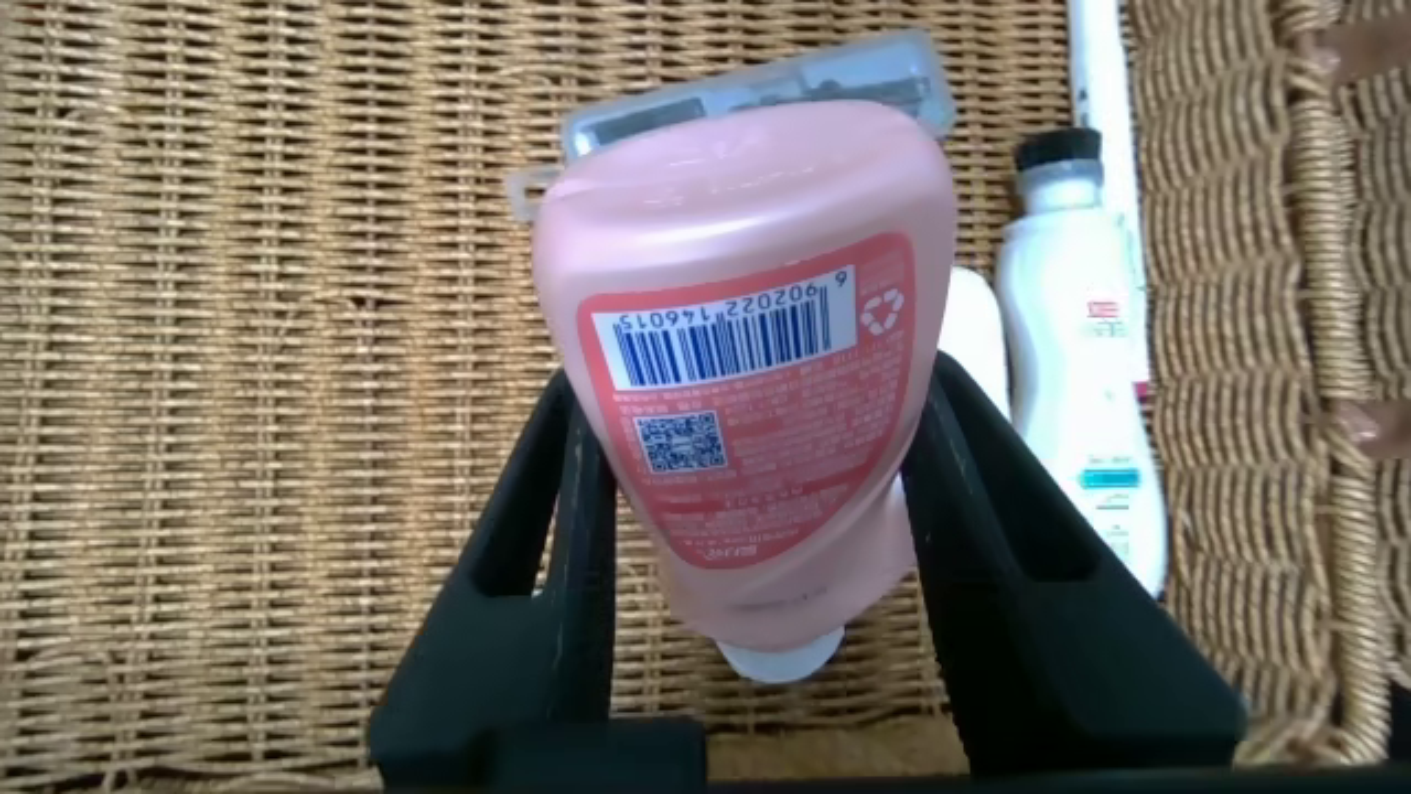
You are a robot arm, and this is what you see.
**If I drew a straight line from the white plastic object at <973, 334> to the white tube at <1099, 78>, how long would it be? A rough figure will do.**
roughly 12 cm

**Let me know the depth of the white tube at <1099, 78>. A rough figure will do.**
26 cm.

